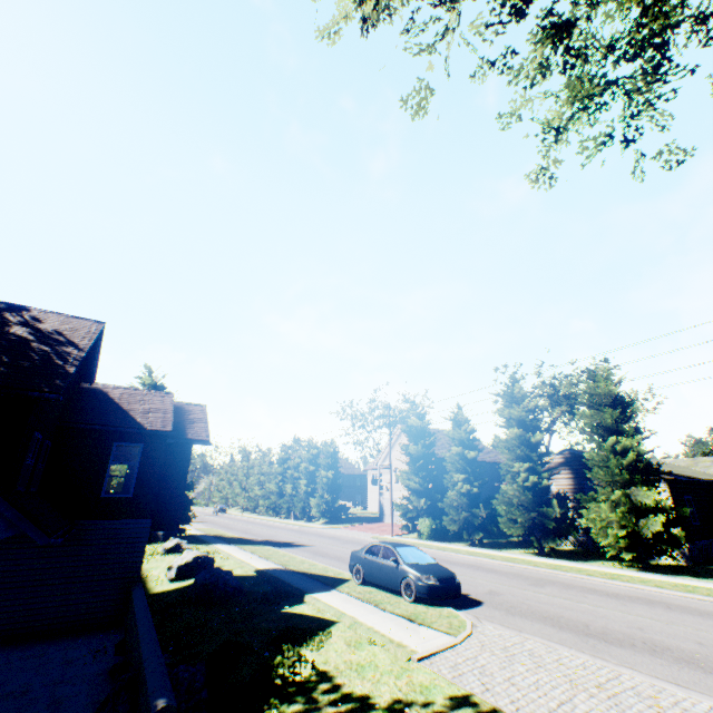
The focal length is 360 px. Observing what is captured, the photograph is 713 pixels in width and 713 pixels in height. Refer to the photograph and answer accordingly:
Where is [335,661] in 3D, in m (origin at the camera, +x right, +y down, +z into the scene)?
(-0.46, 6.73, 7.88)

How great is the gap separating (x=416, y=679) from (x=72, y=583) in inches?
488

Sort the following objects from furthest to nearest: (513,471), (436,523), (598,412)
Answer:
(436,523), (513,471), (598,412)

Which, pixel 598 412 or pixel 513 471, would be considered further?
pixel 513 471

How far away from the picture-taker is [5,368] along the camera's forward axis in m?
9.88

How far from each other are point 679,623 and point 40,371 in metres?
19.9

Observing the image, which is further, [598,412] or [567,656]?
[598,412]

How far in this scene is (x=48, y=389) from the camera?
31.7 feet

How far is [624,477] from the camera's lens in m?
19.0

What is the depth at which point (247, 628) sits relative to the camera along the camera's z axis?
10.2m

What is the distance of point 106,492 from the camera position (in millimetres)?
17609

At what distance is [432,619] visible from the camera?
10.2 metres

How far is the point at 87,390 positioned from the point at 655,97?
74.2 feet

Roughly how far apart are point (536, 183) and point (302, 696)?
13.5m

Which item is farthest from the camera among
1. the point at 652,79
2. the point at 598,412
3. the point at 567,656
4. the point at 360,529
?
the point at 360,529

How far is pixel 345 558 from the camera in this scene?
68.3 feet

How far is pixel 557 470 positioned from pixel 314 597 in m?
21.3

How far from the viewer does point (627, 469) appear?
63.3 feet

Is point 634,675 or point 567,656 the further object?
point 567,656

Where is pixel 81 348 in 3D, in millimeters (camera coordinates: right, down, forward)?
(-9689, -295, 12578)

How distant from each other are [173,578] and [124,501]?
6607 mm

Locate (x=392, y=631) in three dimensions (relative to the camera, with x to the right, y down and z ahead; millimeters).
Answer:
(951, 7216, 9367)

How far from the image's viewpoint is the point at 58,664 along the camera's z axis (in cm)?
988
